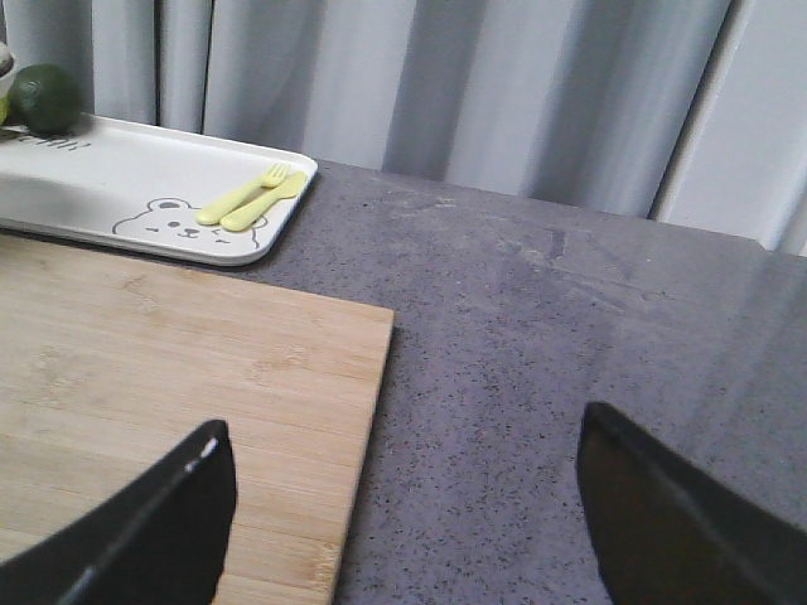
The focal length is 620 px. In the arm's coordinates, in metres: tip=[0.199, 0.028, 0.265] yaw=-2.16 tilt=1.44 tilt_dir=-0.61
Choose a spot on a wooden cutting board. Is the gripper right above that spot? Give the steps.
Wooden cutting board: at (165, 380)
Going straight down, the gripper lands: below the image
Gap right in the image ≈ -0.116 m
Gap up in the image ≈ 0.187 m
Image right, in the arm's axes = (cos(yaw), sin(yaw)) = (cos(-2.16), sin(-2.16)) = (-0.556, -0.831)
Image up, in the arm's axes = (-sin(yaw), cos(yaw)) = (0.831, -0.556)
Move = gap right × image right + gap up × image up = -0.116 × (-0.556, -0.831) + 0.187 × (0.831, -0.556) = (0.220, -0.008) m
Goal = tip + move = (0.199, 0.028) + (0.220, -0.008) = (0.419, 0.020) m
Distance to move = √(0.220² + (-0.008)²) = 0.220 m
Lined up (within 0.02 m)? 0.220 ≥ 0.02, so no
